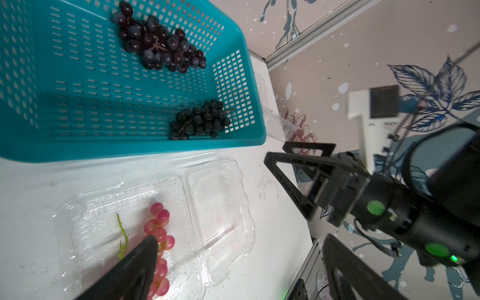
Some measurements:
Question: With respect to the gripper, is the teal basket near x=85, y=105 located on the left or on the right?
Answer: left

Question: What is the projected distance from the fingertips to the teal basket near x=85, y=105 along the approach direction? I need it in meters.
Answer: 0.163 m

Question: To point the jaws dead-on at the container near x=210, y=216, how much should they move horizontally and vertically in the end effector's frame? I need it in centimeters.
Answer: left: 5.6 cm and down: 18.0 cm

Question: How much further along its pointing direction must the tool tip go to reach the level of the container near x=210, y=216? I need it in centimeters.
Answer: 17.9 cm

